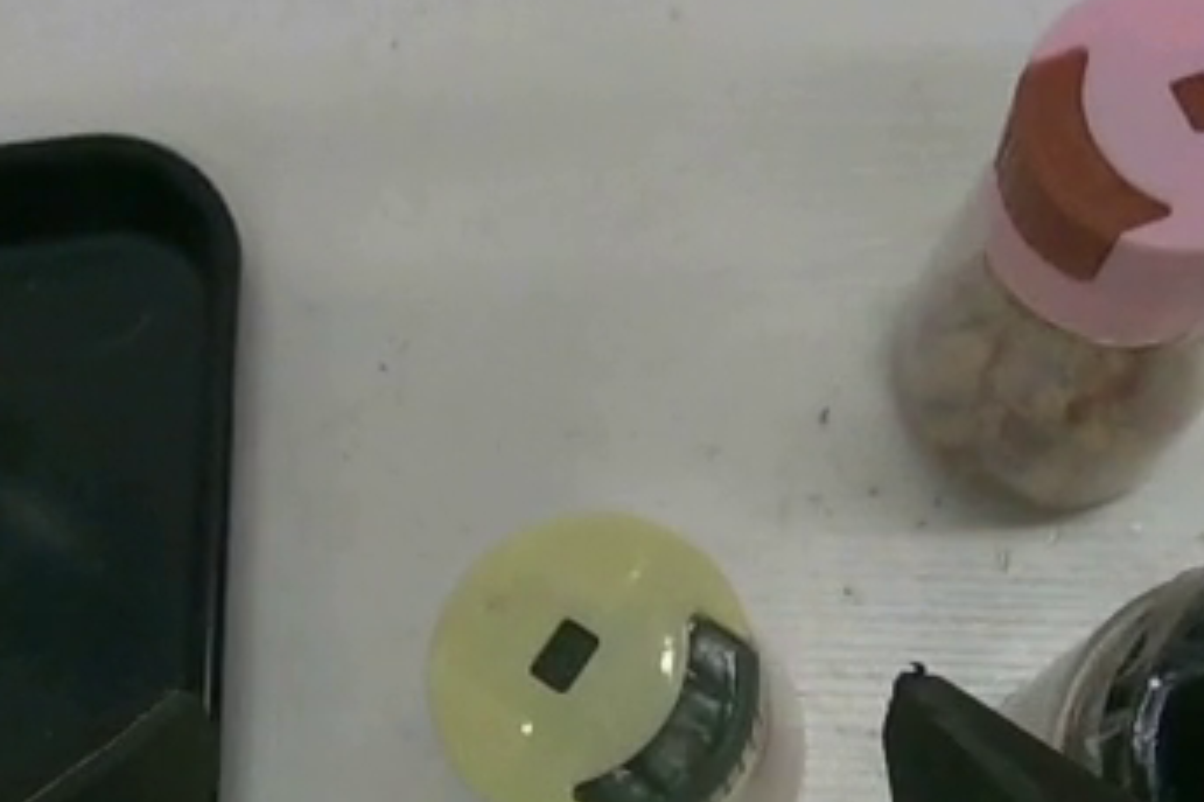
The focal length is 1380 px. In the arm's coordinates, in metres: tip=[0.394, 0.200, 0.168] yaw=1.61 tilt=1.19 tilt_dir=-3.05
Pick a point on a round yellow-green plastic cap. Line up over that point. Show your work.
Round yellow-green plastic cap: pixel (558, 656)
Where the gripper would land: (596, 771)
Error right in the picture ≈ -0.004 m
Error up in the picture ≈ 0.016 m
Picture right, in the arm's axes = (cos(yaw), sin(yaw)) = (cos(1.61), sin(1.61)) = (-0.039, 0.999)
Picture up, in the arm's axes = (-sin(yaw), cos(yaw)) = (-0.999, -0.039)
Move = error right · picture right + error up · picture up = -0.004 · (-0.039, 0.999) + 0.016 · (-0.999, -0.039) = (-0.016, -0.005) m
New position = tip + move = (0.394, 0.200) + (-0.016, -0.005) = (0.378, 0.195) m
Distance to move = √((-0.016)² + (-0.005)²) = 0.017 m
Lined up to begin with (within 0.02 m)? 0.017 < 0.02, so yes
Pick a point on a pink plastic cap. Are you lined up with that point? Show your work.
Pink plastic cap: pixel (1170, 131)
Where the gripper would land: (596, 771)
Error right in the picture ≈ 0.087 m
Error up in the picture ≈ 0.090 m
Picture right, in the arm's axes = (cos(yaw), sin(yaw)) = (cos(1.61), sin(1.61)) = (-0.039, 0.999)
Picture up, in the arm's axes = (-sin(yaw), cos(yaw)) = (-0.999, -0.039)
Move = error right · picture right + error up · picture up = 0.087 · (-0.039, 0.999) + 0.090 · (-0.999, -0.039) = (-0.093, 0.083) m
New position = tip + move = (0.394, 0.200) + (-0.093, 0.083) = (0.301, 0.283) m
Distance to move = √((-0.093)² + 0.083²) = 0.125 m
Lined up (within 0.02 m)? 0.125 ≥ 0.02, so no
